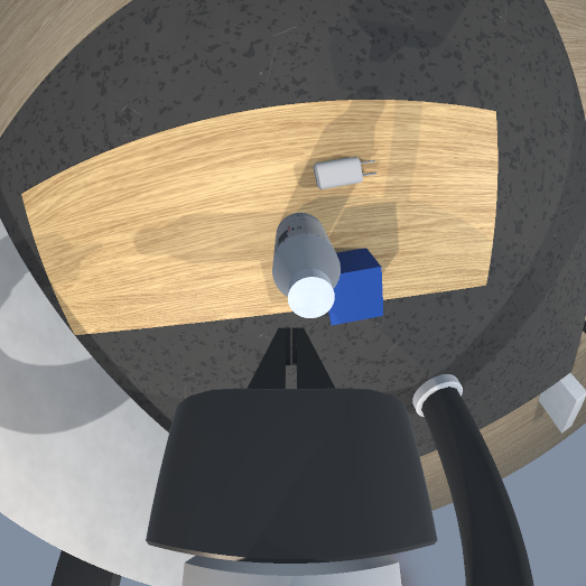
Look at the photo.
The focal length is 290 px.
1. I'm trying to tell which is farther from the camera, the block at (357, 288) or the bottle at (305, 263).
The block.
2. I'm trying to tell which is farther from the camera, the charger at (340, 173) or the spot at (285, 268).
The charger at (340, 173).
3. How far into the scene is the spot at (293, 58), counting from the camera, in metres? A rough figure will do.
About 0.22 metres.
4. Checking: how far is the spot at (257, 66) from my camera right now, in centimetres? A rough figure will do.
About 22 centimetres.
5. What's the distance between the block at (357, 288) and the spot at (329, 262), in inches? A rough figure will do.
About 3 inches.
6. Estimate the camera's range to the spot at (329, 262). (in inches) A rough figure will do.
About 8 inches.
